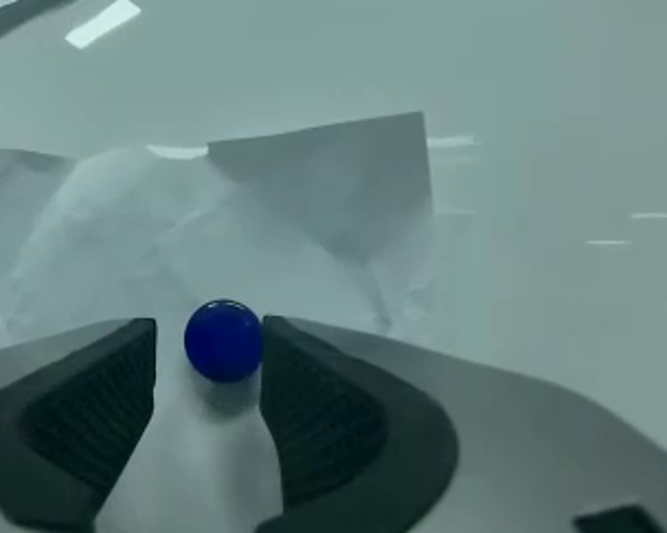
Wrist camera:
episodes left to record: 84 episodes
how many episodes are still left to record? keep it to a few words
84 episodes left
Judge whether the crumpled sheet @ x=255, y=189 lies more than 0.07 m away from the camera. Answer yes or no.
Yes
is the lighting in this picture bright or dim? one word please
dim
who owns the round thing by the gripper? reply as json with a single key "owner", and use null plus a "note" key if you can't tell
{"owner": null, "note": "can't tell from the photo"}
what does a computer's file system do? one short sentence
it organizes how files are stored and found on a drive.
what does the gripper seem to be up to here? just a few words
picking up a small blue ball
